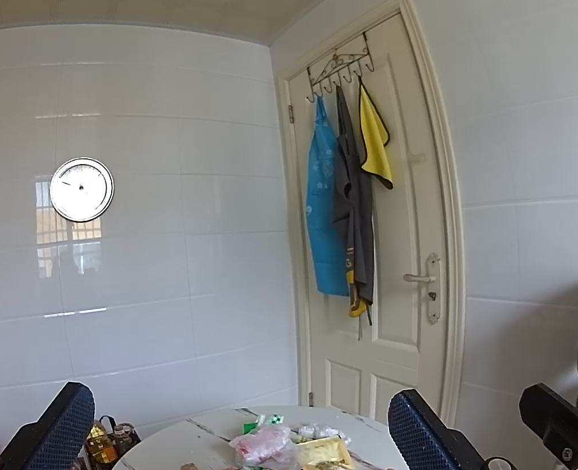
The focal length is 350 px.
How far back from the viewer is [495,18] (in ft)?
3.16

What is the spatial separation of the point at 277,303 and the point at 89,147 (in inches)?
51.68

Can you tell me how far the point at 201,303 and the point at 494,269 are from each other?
1358mm

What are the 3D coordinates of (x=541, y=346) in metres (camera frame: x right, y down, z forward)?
(0.833, 0.323, 0.912)

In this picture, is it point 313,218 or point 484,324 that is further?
point 313,218

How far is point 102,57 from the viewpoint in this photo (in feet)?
5.24

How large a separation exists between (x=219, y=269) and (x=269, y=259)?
30.3cm

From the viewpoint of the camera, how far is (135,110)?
66.03 inches

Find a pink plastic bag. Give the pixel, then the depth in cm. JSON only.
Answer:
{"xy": [264, 447], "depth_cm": 59.8}

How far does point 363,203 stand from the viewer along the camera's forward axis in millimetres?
1585

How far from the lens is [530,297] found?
966mm

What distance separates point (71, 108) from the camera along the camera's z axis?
1.50 metres

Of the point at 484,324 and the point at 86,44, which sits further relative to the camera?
the point at 86,44

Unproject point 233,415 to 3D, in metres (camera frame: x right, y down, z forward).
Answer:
(-0.121, 0.419, 0.755)

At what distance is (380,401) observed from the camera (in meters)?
1.57

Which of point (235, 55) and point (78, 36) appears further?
point (235, 55)

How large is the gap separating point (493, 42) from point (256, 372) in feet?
6.35

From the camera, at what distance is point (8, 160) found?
1315mm

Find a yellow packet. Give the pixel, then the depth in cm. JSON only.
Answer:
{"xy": [323, 452], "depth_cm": 57.1}
